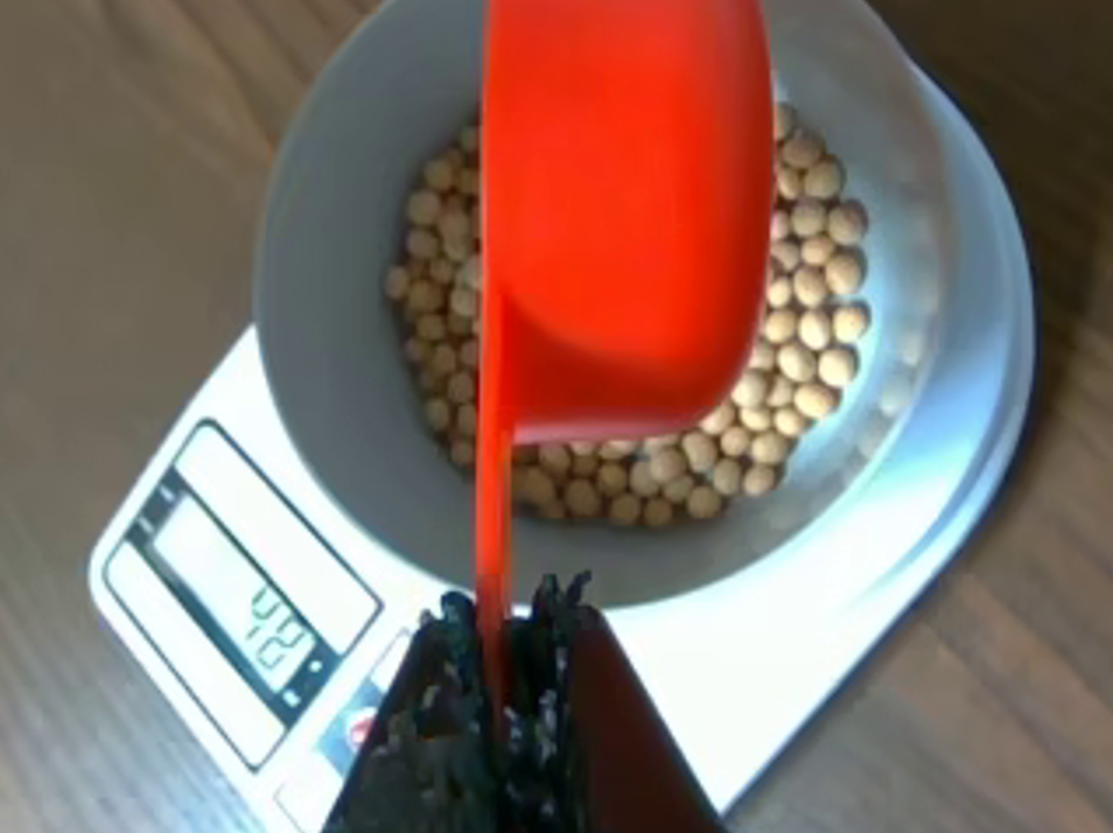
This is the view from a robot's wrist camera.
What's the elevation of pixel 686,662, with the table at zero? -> 2.5 cm
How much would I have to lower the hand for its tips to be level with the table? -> 16.5 cm
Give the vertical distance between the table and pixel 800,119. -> 4.6 cm
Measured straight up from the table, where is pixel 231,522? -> 2.1 cm
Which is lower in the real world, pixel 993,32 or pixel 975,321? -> pixel 993,32
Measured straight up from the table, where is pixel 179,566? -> 1.7 cm
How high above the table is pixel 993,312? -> 3.9 cm
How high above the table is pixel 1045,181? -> 0.0 cm
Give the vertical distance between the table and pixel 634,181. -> 15.5 cm
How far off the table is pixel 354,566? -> 2.2 cm
